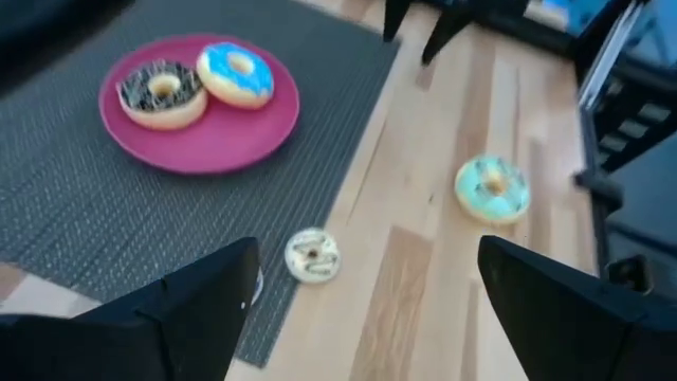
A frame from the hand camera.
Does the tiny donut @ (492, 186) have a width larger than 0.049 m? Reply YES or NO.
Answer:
YES
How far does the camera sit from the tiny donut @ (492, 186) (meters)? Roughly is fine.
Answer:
That's 0.37 m.
